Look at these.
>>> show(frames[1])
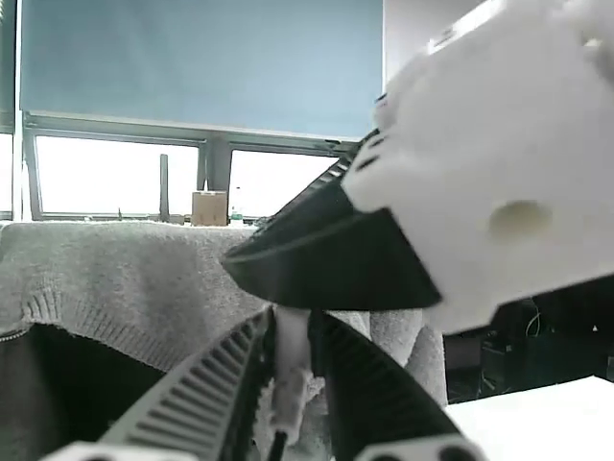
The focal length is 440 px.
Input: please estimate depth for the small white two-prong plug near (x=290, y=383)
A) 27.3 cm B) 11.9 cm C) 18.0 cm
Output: B
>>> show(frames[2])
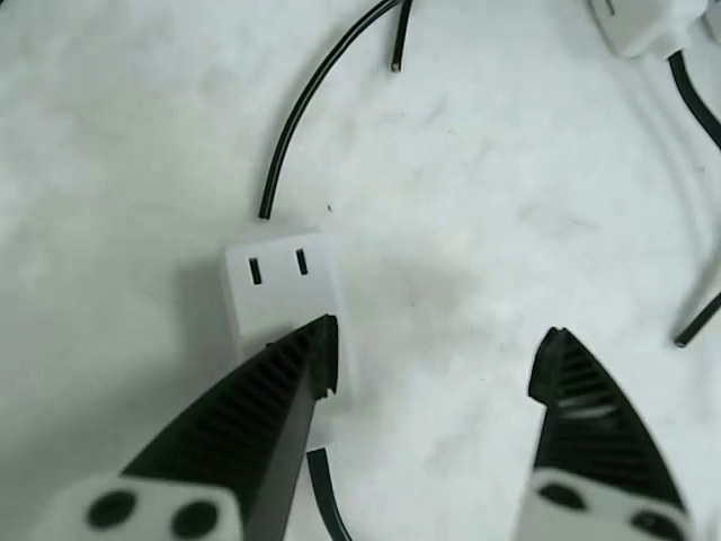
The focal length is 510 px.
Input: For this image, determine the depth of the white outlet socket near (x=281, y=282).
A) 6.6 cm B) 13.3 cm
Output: B
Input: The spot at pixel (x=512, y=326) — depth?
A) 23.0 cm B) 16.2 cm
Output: B
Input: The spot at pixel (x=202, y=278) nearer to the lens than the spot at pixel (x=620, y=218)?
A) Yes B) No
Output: A
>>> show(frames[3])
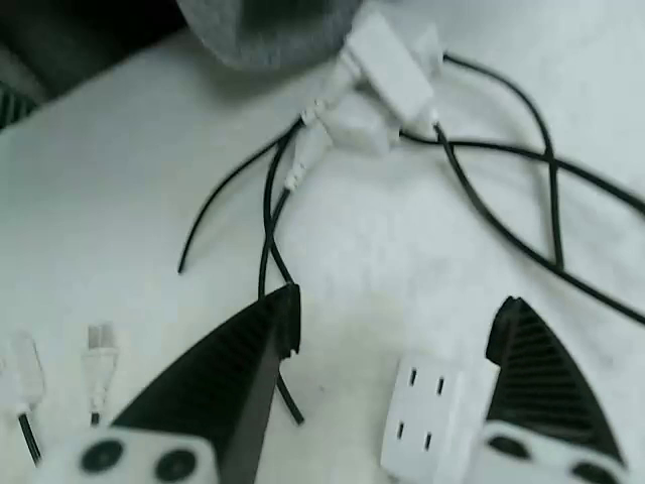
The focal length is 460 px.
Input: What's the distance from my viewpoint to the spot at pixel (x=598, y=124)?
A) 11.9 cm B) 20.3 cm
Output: B
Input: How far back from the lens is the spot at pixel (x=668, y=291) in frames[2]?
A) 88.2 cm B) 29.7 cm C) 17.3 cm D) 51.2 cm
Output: C
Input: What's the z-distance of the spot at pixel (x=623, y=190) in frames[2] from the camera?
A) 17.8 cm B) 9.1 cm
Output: A
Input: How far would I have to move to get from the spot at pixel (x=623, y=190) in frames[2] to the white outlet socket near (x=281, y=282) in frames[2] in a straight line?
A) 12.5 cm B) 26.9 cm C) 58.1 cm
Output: A
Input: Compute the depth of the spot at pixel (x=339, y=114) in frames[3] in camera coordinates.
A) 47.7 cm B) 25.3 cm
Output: B
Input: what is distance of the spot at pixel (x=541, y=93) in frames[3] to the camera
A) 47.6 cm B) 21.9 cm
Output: B
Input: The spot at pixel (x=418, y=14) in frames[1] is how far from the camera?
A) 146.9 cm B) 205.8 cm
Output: A
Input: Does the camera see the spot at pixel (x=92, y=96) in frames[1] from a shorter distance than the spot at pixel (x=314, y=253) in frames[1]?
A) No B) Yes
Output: A
